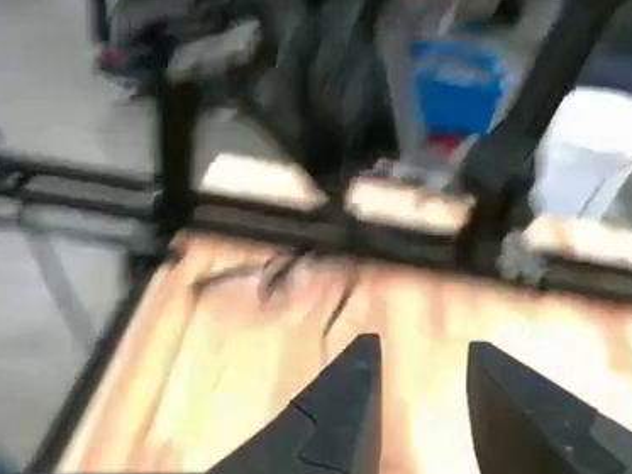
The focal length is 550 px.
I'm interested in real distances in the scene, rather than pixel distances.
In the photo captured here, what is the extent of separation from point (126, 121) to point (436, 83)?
4.198 ft

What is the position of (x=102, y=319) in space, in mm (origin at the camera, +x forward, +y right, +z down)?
(1504, -559, 219)

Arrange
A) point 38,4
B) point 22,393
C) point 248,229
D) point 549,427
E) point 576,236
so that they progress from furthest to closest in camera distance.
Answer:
point 38,4 > point 22,393 > point 576,236 > point 248,229 > point 549,427

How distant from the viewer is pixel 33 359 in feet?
4.51

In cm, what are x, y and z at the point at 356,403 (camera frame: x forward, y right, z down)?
(7.4, 0.6, 2.3)

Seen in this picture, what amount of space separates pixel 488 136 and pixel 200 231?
340mm

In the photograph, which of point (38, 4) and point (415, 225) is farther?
point (38, 4)

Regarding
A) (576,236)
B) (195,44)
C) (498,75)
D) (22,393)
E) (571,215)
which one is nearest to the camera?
(195,44)

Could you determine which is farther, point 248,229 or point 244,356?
point 248,229

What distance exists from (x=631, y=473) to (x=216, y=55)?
26.8 centimetres

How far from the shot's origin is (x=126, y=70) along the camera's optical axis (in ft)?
8.07

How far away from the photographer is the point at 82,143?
7.175 ft

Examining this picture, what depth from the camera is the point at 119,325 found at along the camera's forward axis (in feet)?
1.72

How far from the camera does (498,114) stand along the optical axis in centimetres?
196.4

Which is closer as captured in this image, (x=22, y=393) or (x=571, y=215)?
(x=22, y=393)

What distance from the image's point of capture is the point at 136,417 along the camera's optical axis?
449 mm

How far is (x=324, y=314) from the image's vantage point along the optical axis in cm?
57.5

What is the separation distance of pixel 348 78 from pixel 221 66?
0.09 m

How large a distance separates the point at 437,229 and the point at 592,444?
2.152 feet

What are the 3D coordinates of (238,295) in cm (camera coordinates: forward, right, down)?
(57.8, -7.9, 6.1)

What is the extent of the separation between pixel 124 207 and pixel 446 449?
43.1 centimetres

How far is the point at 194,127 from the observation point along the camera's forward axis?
57.5 cm

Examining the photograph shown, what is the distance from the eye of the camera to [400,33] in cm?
25.0
